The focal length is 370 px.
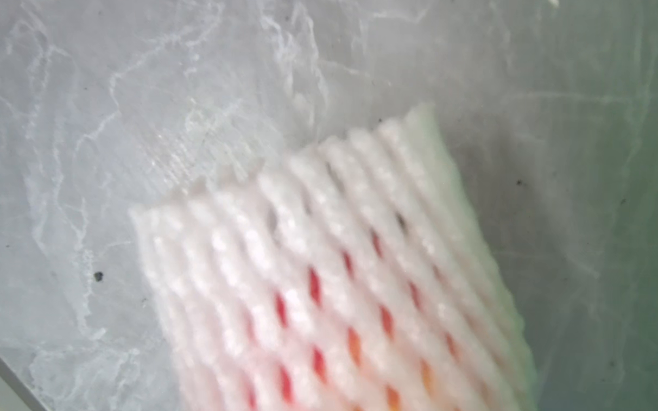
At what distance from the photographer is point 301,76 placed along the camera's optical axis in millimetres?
113

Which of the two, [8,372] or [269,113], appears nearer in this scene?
[269,113]

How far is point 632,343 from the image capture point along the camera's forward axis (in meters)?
0.102

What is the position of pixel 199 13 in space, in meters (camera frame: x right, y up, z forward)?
(-0.037, 0.051, 0.116)

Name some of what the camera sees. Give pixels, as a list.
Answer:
- white foam net (336, 344)

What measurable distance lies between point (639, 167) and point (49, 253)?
18.5 cm

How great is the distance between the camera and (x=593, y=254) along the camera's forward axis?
0.102m

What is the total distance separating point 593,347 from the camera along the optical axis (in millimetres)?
104

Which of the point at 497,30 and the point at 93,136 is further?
the point at 93,136

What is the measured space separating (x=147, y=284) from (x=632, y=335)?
155 millimetres

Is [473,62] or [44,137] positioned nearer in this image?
[473,62]

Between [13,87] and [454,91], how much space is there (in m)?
0.134

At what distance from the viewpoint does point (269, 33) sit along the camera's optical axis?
0.372ft

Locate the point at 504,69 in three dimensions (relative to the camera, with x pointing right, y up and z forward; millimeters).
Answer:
(51, 36, 103)

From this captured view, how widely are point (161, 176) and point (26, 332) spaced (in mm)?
71

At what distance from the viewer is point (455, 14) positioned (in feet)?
0.344

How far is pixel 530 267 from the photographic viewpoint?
0.105 meters

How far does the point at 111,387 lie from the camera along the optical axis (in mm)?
129
